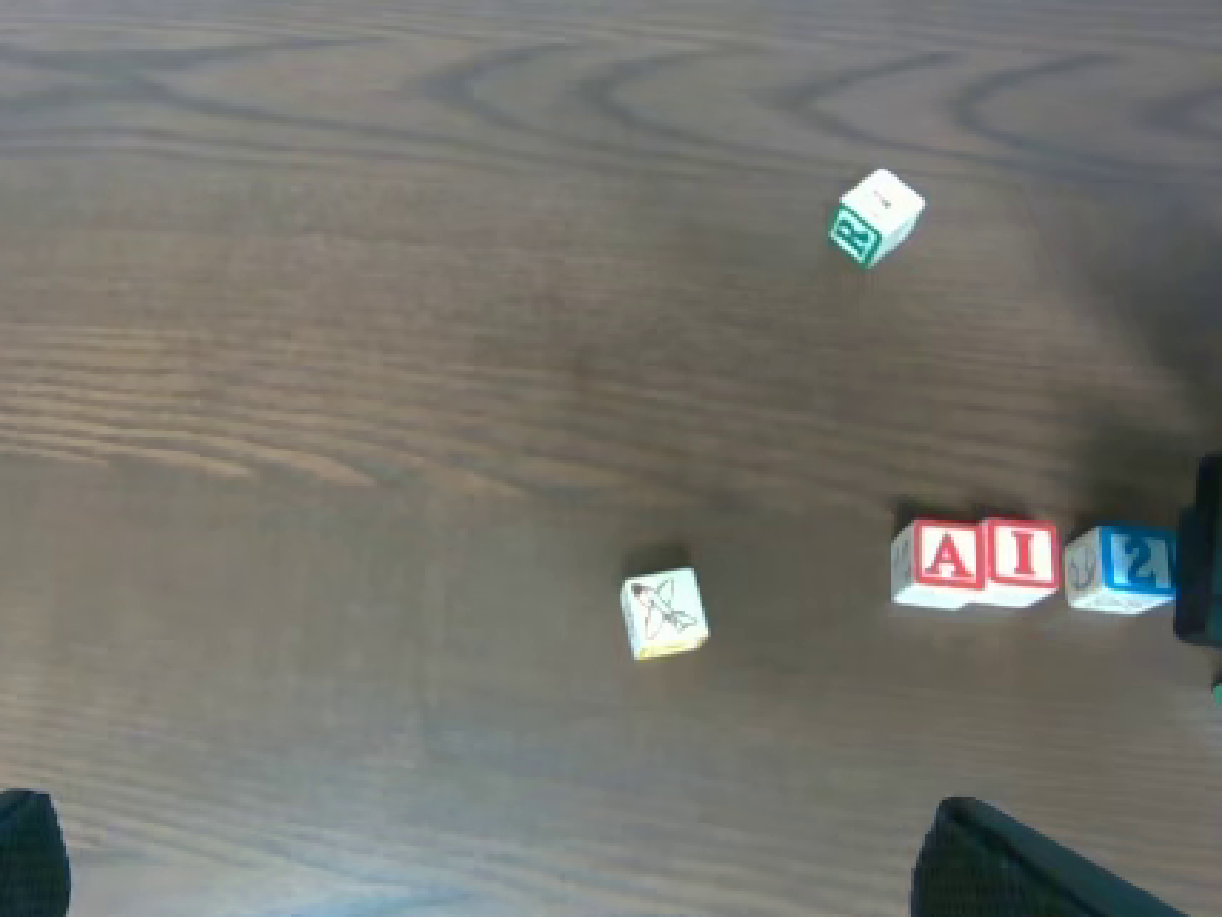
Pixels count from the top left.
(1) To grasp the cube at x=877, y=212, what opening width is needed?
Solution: roughly 3.7 cm
